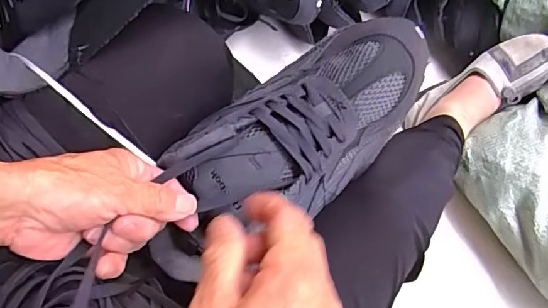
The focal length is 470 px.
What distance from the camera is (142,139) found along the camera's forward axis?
360 mm

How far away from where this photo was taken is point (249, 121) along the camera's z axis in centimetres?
33.4

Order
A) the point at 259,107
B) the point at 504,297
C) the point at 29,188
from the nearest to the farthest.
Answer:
the point at 29,188 → the point at 259,107 → the point at 504,297

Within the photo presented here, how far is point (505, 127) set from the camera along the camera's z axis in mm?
643

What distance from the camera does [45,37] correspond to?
15.60 inches

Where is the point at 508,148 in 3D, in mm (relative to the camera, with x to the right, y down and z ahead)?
(311, -7, 627)

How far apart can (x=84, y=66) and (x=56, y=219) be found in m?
0.137

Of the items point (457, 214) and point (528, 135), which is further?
point (457, 214)

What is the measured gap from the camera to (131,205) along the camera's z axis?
0.286 meters

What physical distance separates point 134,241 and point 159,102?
0.369 ft

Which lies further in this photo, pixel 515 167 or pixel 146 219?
pixel 515 167

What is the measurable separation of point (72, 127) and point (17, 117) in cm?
4.0

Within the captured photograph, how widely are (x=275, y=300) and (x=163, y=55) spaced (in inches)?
8.97

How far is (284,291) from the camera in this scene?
0.201 metres

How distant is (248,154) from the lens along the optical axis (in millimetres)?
334

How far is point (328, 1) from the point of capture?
0.690 metres

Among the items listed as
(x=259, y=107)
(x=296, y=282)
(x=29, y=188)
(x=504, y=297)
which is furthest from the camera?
(x=504, y=297)

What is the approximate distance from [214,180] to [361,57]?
138 millimetres

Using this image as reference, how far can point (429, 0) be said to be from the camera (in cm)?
77.7

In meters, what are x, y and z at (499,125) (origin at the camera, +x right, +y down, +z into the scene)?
(0.312, -0.040, 0.656)

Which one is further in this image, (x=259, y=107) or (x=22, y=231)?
(x=259, y=107)

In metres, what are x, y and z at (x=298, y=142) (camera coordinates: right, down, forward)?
(0.017, -0.008, 0.332)

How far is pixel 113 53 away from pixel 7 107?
0.299 feet
